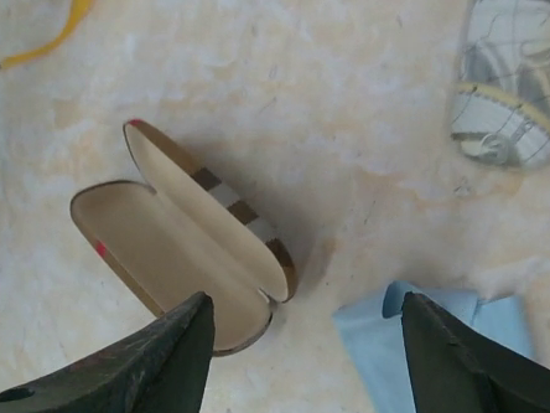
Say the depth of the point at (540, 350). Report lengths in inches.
The camera is 9.5 in from the point at (540, 350).
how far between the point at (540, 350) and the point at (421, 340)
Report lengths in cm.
Estimated: 16.8 cm.
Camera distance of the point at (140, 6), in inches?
I'd estimate 16.2 in.
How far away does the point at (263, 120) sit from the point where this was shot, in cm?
34.2 cm or so.
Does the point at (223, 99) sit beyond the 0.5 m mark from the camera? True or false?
false
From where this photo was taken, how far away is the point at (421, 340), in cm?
The camera is 11.7 cm from the point at (421, 340).
